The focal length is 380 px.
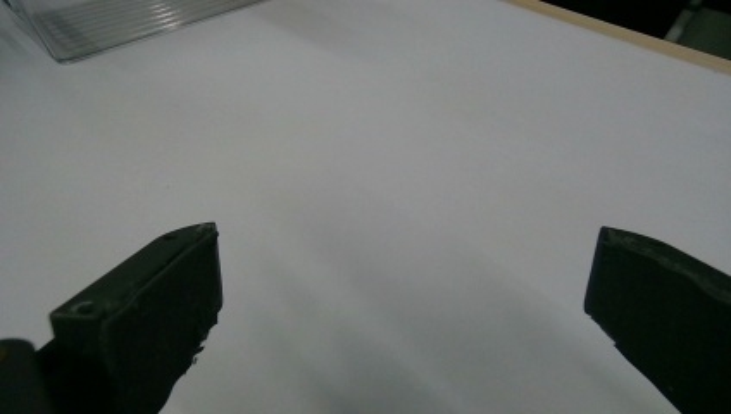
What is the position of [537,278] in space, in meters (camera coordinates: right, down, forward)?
(0.077, 0.032, 0.167)

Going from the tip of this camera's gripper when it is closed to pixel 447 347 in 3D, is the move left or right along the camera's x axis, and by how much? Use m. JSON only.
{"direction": "right", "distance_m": 0.023}

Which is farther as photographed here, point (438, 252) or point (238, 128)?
point (238, 128)

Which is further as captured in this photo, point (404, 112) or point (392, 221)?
point (404, 112)

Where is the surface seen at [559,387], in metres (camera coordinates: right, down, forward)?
(0.071, 0.066, 0.137)

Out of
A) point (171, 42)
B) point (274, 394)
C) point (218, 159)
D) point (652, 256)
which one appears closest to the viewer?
point (652, 256)

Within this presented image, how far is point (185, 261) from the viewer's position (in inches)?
2.89

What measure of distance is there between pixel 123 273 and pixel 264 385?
86 millimetres

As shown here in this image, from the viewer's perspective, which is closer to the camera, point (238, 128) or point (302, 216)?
point (302, 216)

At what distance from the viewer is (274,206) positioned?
191 millimetres

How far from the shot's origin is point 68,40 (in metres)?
0.287

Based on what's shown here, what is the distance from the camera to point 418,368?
140 mm

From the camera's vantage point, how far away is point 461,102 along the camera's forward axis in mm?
258

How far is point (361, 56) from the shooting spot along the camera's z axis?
297 mm

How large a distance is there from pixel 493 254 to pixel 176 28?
12.31 inches

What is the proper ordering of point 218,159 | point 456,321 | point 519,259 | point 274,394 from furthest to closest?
point 218,159
point 519,259
point 456,321
point 274,394

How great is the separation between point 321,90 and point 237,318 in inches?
6.67

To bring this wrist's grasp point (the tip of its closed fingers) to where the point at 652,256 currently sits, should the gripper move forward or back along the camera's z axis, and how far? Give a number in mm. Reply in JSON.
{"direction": "back", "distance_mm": 41}

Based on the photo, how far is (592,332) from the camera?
151 millimetres

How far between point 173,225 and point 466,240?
0.142m

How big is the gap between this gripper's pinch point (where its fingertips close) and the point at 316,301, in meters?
0.063

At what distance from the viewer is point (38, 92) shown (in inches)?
9.77

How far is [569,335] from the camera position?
0.491 feet

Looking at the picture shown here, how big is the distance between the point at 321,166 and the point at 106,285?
154 mm

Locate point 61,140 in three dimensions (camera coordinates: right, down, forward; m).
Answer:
(-0.178, -0.039, 0.218)

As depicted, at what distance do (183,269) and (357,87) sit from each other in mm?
219

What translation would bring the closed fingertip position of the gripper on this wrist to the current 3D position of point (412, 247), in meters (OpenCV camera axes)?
(0.013, 0.013, 0.064)
